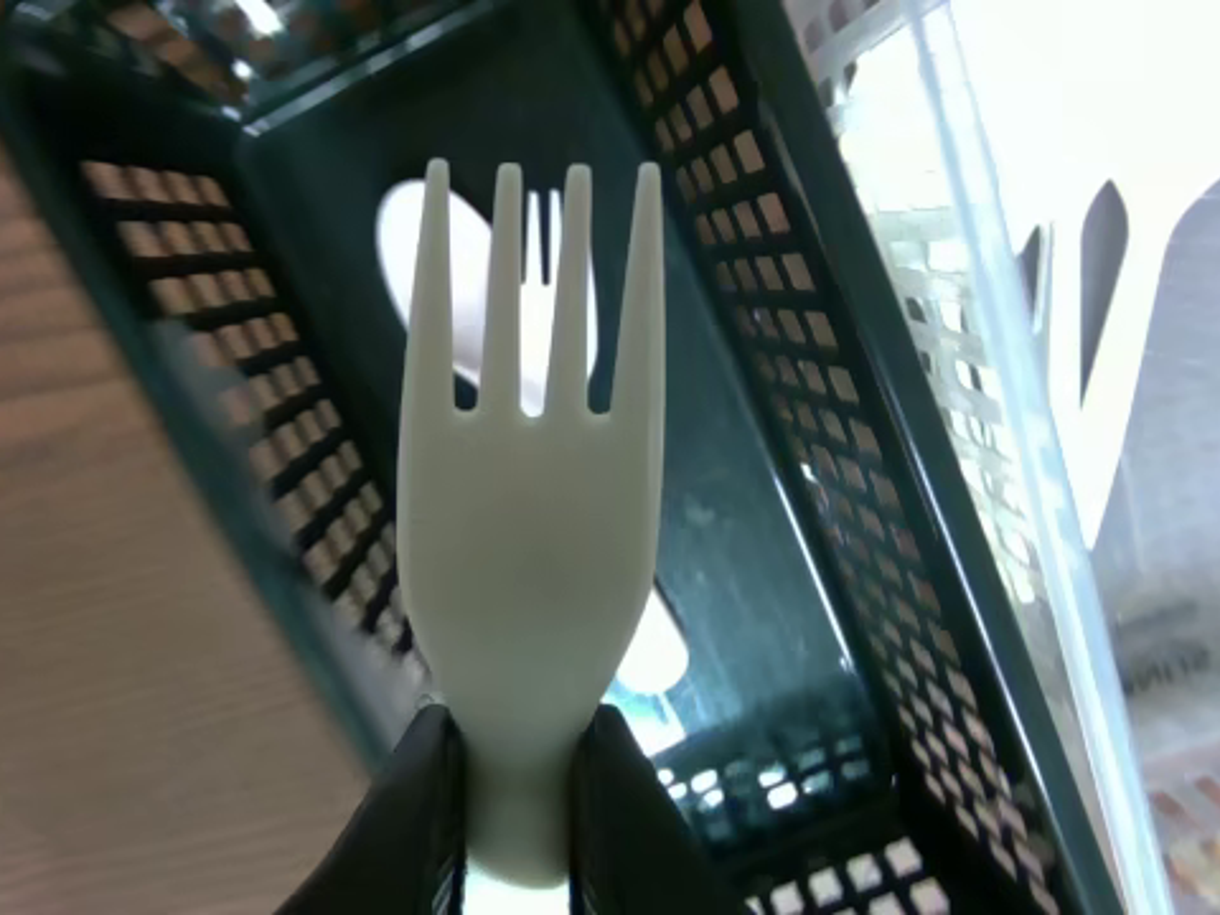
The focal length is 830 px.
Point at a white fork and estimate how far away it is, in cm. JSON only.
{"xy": [529, 491], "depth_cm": 8.0}
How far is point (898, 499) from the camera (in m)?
0.167
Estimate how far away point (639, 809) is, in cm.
6.7
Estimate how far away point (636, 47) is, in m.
0.189
